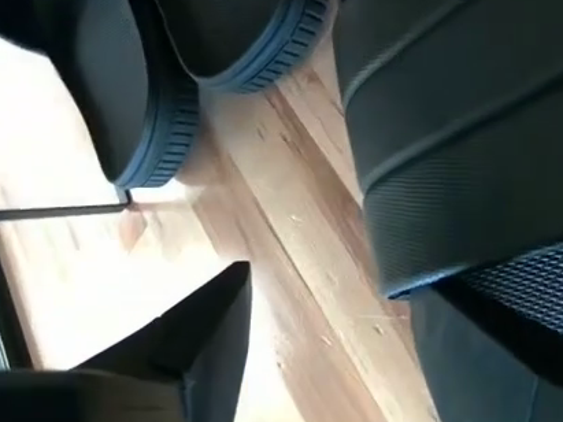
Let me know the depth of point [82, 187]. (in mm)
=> 352 mm
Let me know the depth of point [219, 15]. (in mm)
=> 191 mm
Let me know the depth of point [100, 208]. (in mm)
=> 309 mm
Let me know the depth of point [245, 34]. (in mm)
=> 181 mm
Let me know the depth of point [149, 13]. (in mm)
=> 222 mm
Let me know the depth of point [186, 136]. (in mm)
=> 231 mm
